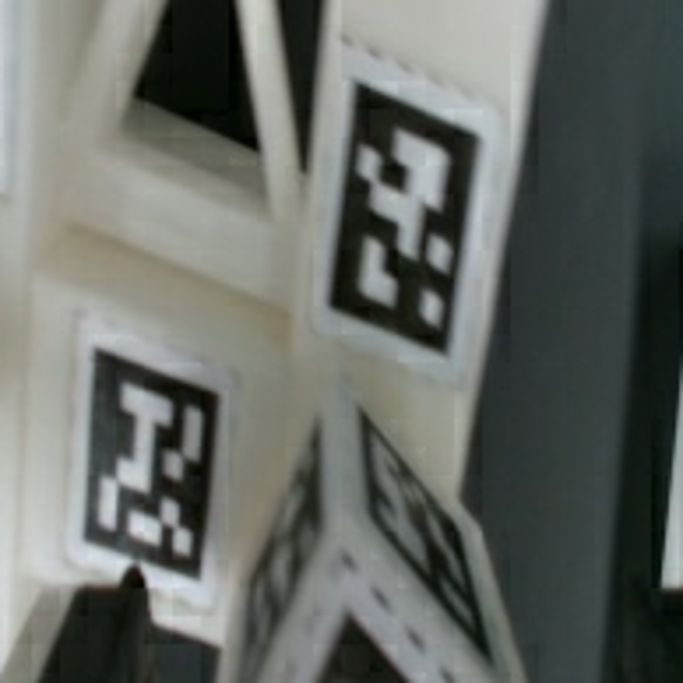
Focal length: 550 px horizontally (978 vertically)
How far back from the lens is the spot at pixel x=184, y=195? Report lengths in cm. 9.1
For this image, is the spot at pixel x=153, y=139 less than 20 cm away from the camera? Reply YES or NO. YES
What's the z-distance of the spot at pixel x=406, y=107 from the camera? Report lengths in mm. 81
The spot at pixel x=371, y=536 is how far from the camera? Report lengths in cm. 6.3
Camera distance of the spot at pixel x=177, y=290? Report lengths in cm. 9.1
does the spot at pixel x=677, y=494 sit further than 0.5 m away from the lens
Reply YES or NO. NO
